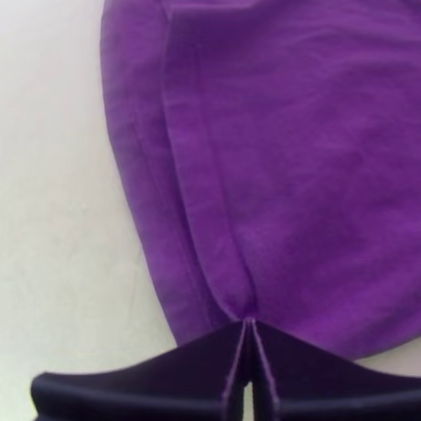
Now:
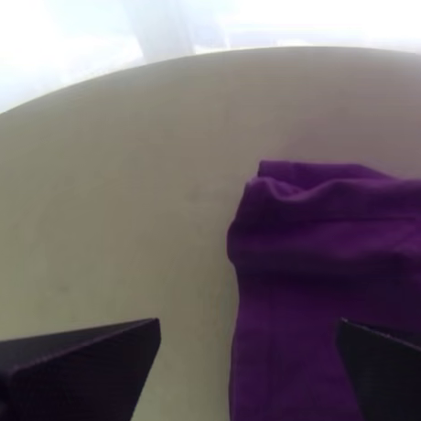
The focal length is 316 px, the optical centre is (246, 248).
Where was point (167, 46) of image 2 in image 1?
out of view
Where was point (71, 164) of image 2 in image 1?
out of view
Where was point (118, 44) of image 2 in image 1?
out of view
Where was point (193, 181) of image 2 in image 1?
out of view
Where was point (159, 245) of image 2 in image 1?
out of view
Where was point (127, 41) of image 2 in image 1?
out of view
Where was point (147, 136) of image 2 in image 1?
out of view
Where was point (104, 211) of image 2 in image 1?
out of view
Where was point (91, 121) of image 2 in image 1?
out of view
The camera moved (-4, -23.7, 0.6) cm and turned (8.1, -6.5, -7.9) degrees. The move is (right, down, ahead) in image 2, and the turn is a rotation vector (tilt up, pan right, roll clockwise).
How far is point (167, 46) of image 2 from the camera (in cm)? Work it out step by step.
In image 1: out of view, so can't triangulate
Estimated depth: about 37.4 cm
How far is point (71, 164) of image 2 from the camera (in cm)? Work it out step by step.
In image 1: out of view, so can't triangulate
Estimated depth: about 21.6 cm
